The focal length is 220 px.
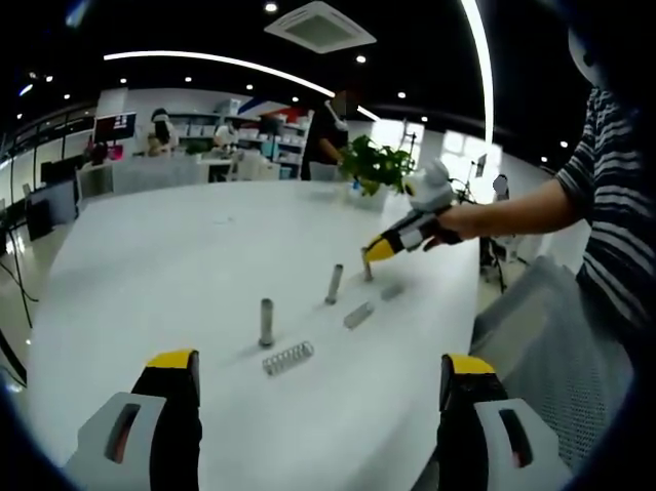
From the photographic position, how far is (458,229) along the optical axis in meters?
0.306

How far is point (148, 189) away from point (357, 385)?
119.9 cm

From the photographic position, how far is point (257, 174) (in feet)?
9.056

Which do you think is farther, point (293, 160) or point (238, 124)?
point (293, 160)

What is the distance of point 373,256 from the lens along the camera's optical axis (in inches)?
13.28

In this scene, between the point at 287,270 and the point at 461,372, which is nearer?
the point at 461,372

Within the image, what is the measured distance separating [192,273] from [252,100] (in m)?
5.366

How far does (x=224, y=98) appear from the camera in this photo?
3668 millimetres

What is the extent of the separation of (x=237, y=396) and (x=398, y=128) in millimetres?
5752

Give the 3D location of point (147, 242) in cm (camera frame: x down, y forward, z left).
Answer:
(-1.1, 33.9, 37.6)

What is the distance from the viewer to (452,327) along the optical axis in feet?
0.905

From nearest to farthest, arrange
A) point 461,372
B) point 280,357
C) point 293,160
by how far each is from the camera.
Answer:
point 461,372, point 280,357, point 293,160

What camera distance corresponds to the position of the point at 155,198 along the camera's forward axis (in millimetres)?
651

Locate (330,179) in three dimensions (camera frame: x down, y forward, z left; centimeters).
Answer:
(-49.4, 158.4, -1.6)

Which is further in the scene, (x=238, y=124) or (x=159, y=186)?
(x=238, y=124)

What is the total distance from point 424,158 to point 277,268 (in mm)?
5140

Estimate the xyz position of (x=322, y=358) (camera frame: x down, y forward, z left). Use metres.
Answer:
(0.116, 0.203, 0.005)

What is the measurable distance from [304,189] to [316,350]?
3.475 ft

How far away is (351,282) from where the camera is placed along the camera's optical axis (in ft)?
1.171

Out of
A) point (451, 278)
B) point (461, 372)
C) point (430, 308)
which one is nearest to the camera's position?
point (461, 372)

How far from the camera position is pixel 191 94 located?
3.131 meters

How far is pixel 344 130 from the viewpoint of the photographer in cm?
148.1

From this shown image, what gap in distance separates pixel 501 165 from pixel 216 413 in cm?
535.8
